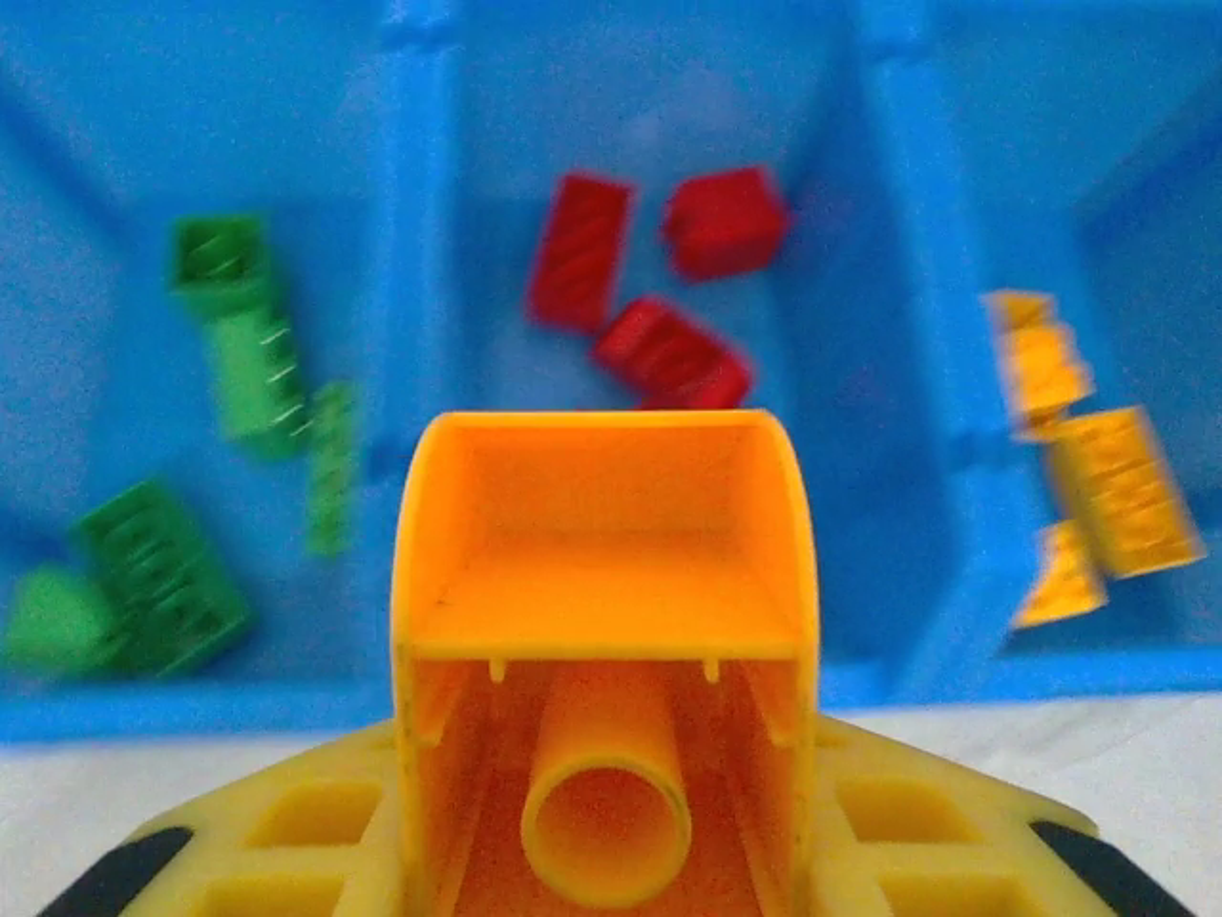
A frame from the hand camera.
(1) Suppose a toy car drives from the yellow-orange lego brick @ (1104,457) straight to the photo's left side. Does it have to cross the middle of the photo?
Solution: yes
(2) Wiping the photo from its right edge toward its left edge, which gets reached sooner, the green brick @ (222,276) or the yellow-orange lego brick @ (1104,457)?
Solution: the yellow-orange lego brick
